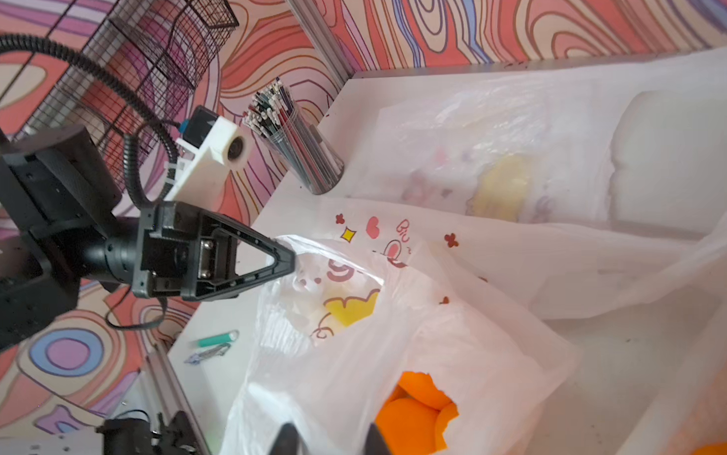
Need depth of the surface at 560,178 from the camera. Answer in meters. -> 0.415 m
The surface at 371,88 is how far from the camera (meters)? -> 0.730 m
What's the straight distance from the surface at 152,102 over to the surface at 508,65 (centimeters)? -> 61.3 cm
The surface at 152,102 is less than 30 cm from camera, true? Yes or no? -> no
